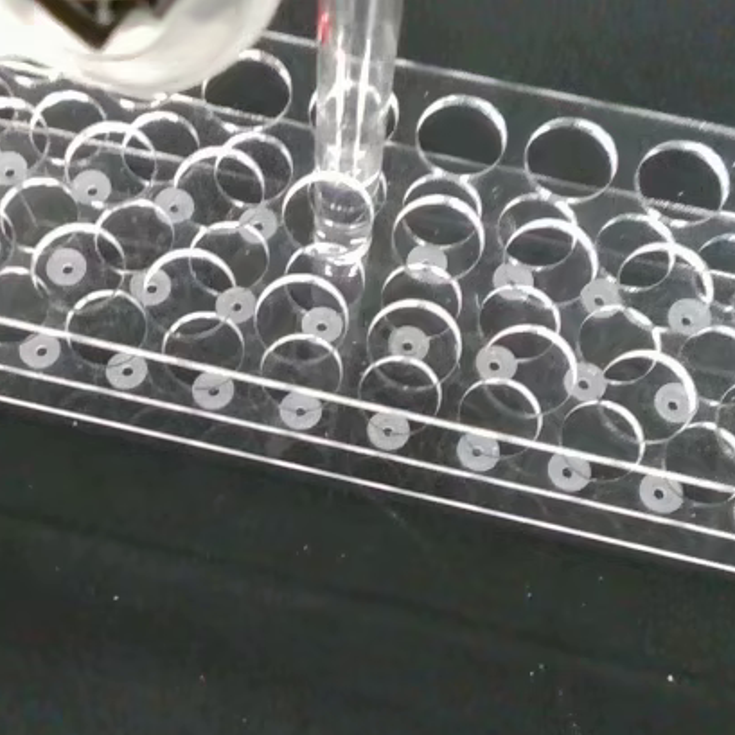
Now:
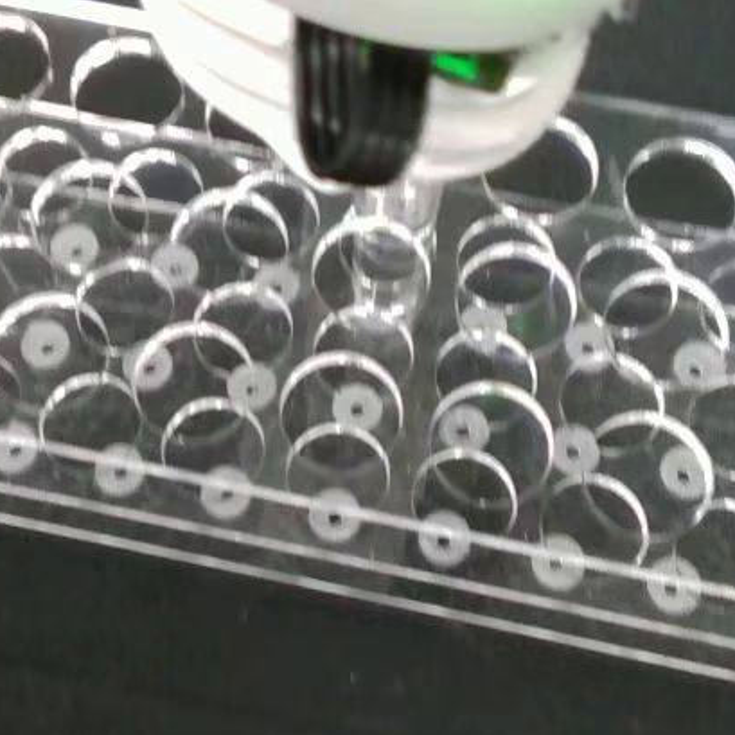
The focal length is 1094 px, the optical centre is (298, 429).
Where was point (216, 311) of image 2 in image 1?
[208, 242]
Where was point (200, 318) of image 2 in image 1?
[195, 246]
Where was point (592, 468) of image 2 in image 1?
[508, 377]
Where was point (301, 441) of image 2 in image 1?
[273, 345]
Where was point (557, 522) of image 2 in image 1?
[479, 421]
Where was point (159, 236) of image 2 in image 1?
[163, 181]
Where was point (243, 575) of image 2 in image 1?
[222, 458]
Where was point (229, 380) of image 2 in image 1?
[217, 297]
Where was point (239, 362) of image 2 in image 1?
[226, 284]
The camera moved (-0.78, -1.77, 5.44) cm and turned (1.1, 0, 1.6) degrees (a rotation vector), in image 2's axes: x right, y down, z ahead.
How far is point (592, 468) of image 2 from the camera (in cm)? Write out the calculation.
Same point in image 1: (508, 377)
Lens distortion: small
Corrected for the turn = (508, 377) rotated by (-1.1, 0, -1.6) degrees = (507, 392)
Disparity in x = 507 - 592 = -85 px
Pixels from centre = 507 - 298 = 209 px
Depth = (focal length * move right - pixels from centre * move ahead) / disparity = (1094 * (-0.78) - 209 * 5.44) / (-85) = (-853.32 - 1136.96) / (-85) = -1990.28 / (-85) = 23.4 cm
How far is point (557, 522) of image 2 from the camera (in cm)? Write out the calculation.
Same point in image 1: (479, 421)
Lens distortion: small
Corrected for the turn = (479, 421) rotated by (-1.1, 0, -1.6) degrees = (479, 437)
Disparity in y = 437 - 522 = -85 px
Pixels from centre = 437 - 429 = 8 px
Depth = (focal length * move down - pixels from centre * move ahead) / disparity = (1094 * (-1.77) - 8 * 5.44) / (-85) = (-1936.38 - 43.52) / (-85) = -1979.9 / (-85) = 23.3 cm
